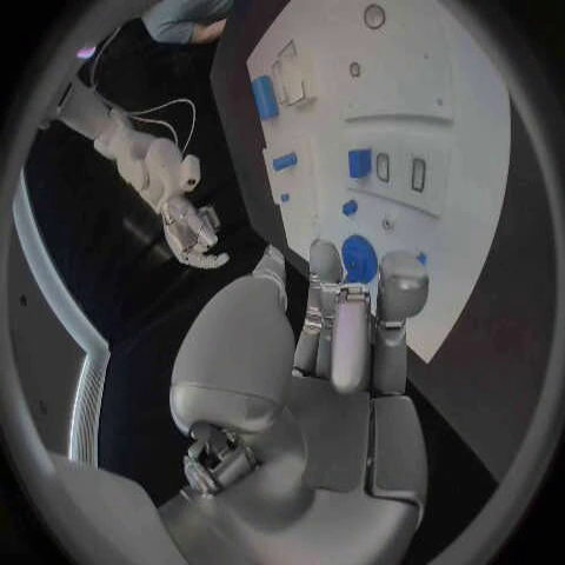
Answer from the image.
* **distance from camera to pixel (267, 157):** 27.4cm
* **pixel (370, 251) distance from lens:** 18.0cm
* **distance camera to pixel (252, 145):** 32.2cm
